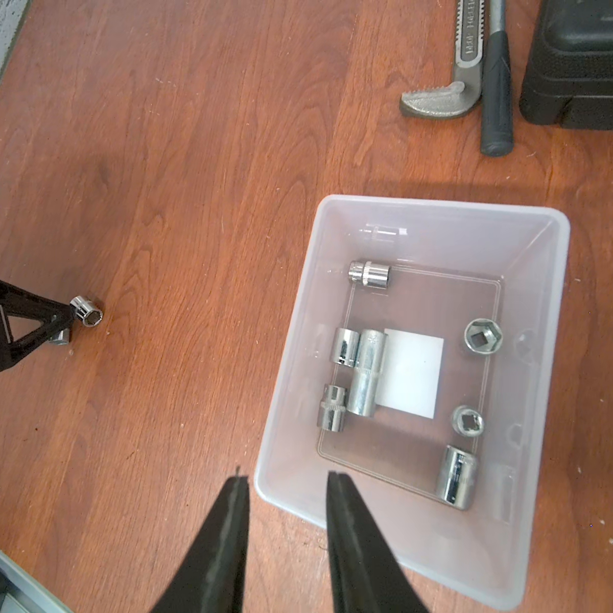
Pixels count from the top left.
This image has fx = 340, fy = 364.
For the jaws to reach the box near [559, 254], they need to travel 0.109 meters right, 0.041 meters up and 0.072 meters forward.
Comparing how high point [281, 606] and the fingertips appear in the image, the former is lower.
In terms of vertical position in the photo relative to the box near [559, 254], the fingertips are further down.
